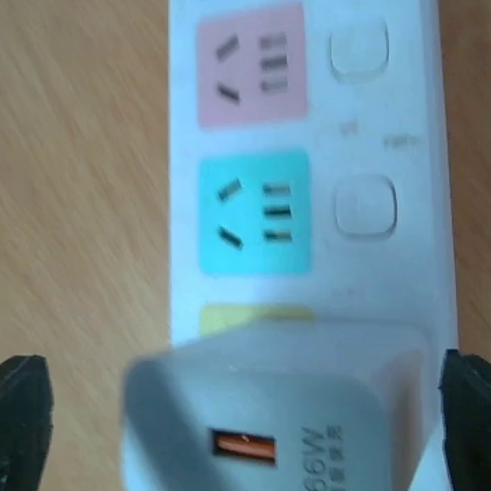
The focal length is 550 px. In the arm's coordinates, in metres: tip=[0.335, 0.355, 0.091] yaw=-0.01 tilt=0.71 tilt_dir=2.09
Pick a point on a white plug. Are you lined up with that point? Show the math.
White plug: pixel (273, 416)
Spot straight below the gripper: (244, 383)
Gap right in the picture ≈ 0.005 m
Gap up in the picture ≈ -0.004 m
Picture right, in the arm's axes = (cos(yaw), sin(yaw)) = (cos(-0.01), sin(-0.01)) = (1.000, -0.010)
Picture up, in the arm's axes = (-sin(yaw), cos(yaw)) = (0.010, 1.000)
Move = gap right × picture right + gap up × picture up = 0.005 × (1.000, -0.010) + (-0.004) × (0.010, 1.000) = (0.005, -0.004) m
Target = tip + move = (0.335, 0.355) + (0.005, -0.004) = (0.340, 0.351) m
Distance to move = √(0.005² + (-0.004)²) = 0.006 m
Lined up (within 0.02 m)? 0.006 < 0.02, so yes
